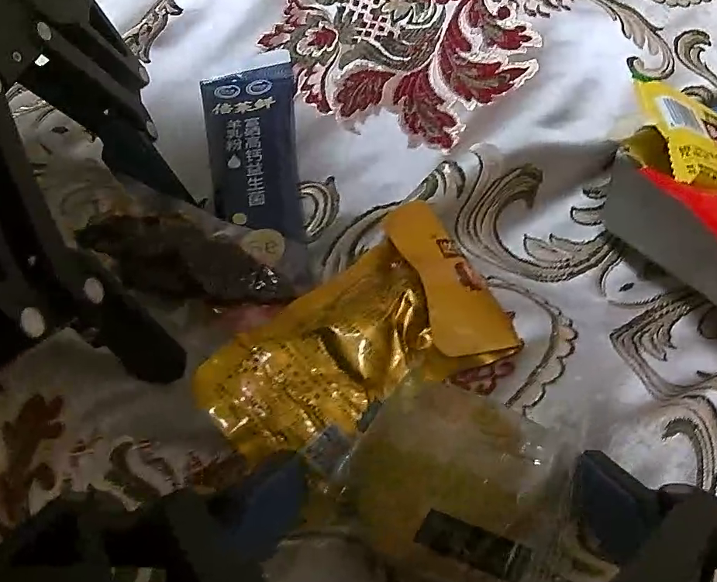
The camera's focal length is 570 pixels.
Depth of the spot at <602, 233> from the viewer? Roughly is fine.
Approx. 24 centimeters
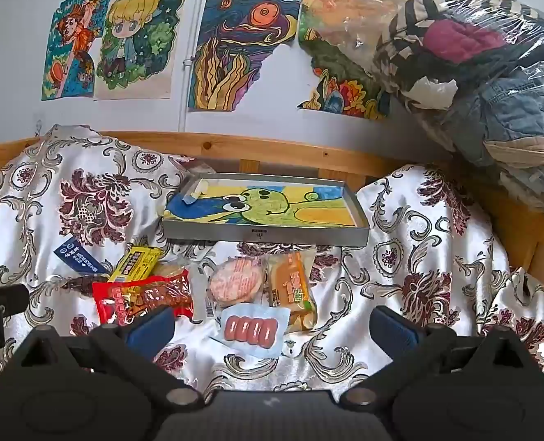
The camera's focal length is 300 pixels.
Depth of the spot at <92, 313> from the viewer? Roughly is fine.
Approx. 32 centimeters
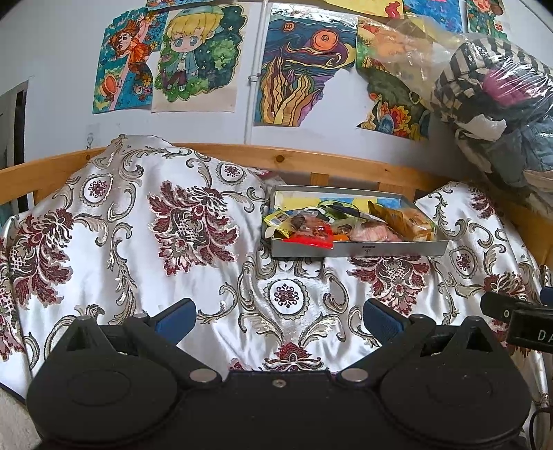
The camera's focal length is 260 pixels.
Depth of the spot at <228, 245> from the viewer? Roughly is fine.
Approx. 40 centimeters
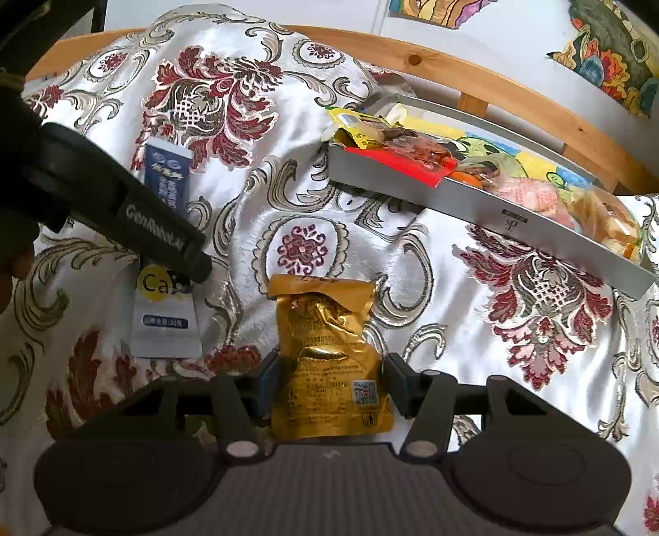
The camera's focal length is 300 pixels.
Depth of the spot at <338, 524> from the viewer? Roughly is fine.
Approx. 4 centimeters
